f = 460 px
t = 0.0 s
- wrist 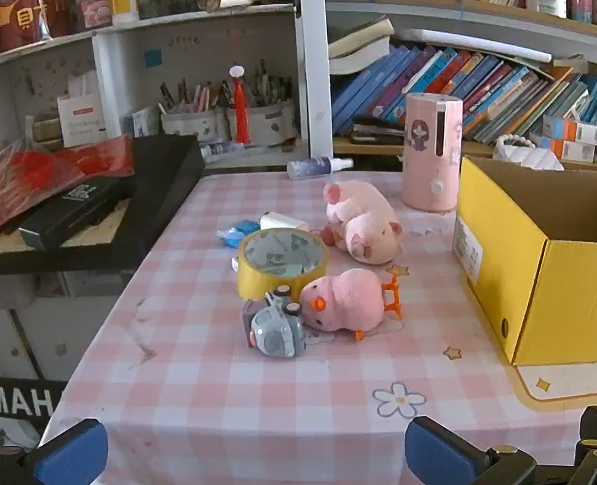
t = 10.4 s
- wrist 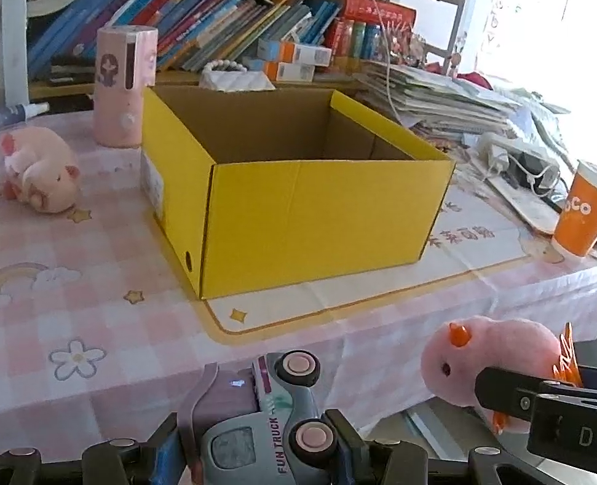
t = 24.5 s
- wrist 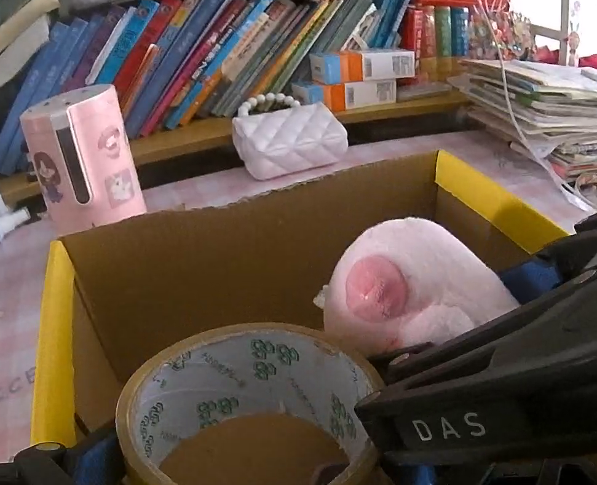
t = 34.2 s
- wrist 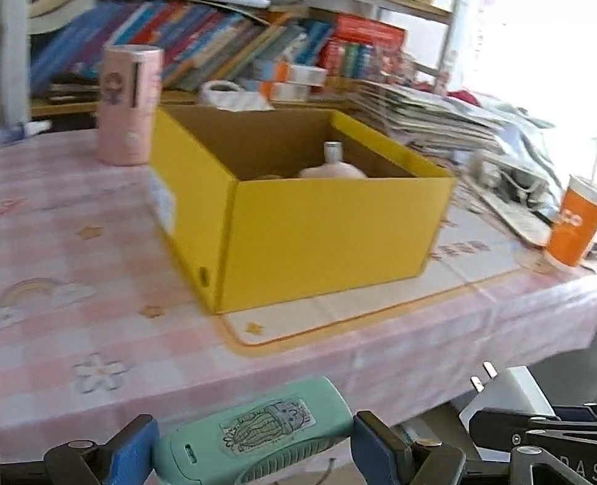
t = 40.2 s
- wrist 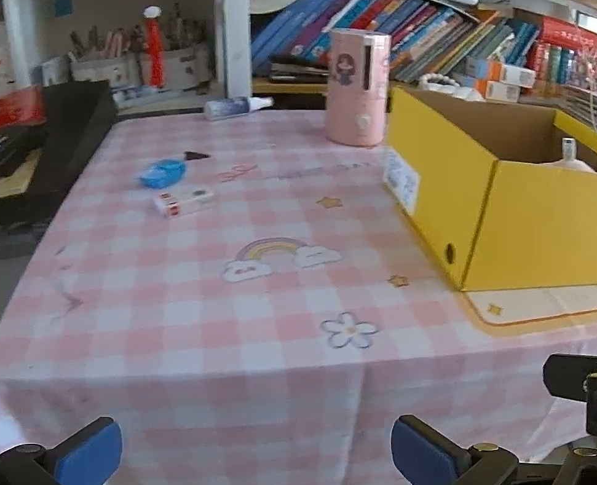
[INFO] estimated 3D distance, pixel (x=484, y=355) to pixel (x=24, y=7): 37.1 inches.
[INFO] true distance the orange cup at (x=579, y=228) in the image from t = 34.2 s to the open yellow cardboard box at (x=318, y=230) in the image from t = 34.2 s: 17.4 inches.
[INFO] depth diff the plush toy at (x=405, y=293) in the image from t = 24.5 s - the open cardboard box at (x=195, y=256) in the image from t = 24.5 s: -3.8 inches.
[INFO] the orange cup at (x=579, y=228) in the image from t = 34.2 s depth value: 22.6 inches.
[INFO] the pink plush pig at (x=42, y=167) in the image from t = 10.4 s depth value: 15.5 inches.
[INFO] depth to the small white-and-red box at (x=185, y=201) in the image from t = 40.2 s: 17.5 inches.
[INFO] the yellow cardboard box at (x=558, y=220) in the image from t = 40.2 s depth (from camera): 13.2 inches.
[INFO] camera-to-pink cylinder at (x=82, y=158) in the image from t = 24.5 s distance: 12.3 inches.
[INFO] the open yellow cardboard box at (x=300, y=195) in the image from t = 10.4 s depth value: 13.4 inches.
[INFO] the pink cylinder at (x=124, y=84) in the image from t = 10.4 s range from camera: 21.0 inches.
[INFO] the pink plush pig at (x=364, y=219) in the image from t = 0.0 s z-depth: 19.1 inches.
